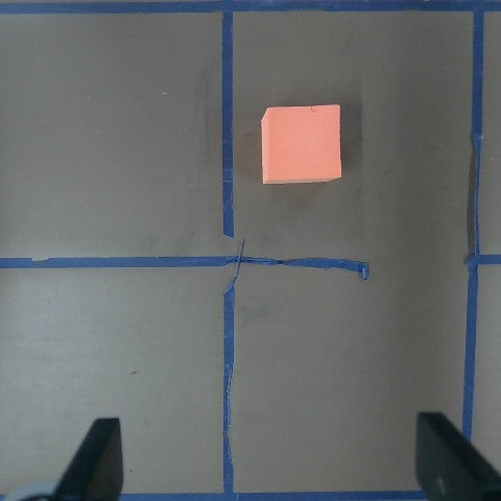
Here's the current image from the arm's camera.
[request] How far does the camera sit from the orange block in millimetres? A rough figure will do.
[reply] 403
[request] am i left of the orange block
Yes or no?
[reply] Yes
